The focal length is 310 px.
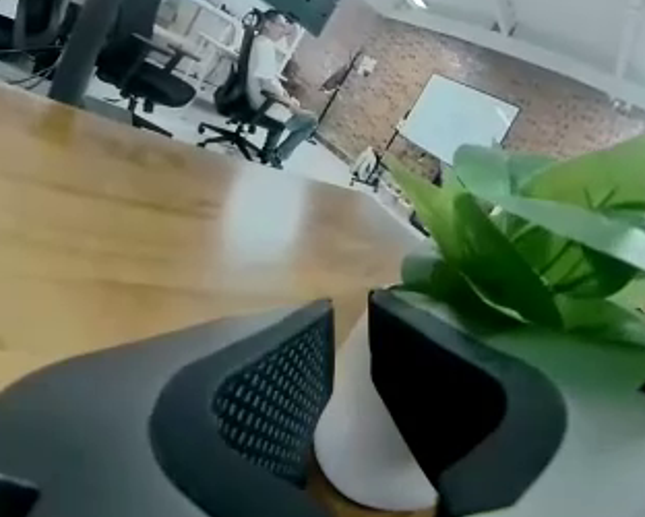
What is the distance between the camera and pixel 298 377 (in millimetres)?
95

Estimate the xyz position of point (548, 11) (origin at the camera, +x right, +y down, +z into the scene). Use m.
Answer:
(2.440, -2.433, 2.082)

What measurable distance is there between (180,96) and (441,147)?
276.8cm

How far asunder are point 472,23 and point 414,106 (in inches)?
60.29

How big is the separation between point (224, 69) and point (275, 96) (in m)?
0.97

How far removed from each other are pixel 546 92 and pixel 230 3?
375.3 cm

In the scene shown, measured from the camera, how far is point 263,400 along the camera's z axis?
81 millimetres

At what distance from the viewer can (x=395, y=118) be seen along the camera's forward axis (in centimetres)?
362.6

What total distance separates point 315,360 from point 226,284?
0.475 ft

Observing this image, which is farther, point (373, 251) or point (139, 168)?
point (373, 251)

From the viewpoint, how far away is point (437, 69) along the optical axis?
328.8 cm

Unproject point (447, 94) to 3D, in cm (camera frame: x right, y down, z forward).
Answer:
(148.0, -185.7, 310.6)

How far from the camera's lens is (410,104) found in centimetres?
351.3

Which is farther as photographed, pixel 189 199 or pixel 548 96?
pixel 548 96

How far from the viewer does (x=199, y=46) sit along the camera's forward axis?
7.685 ft

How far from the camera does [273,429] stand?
8.6 centimetres

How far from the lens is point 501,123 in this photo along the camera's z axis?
2.84m

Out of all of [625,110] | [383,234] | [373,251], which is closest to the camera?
[373,251]

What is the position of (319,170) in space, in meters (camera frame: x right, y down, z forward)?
(-0.041, -0.921, 3.241)

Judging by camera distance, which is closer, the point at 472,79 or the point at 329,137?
the point at 472,79

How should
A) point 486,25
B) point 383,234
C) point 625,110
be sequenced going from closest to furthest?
point 383,234 < point 625,110 < point 486,25

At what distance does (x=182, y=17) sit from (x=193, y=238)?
130.85 inches

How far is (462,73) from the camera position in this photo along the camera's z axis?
3.15 metres
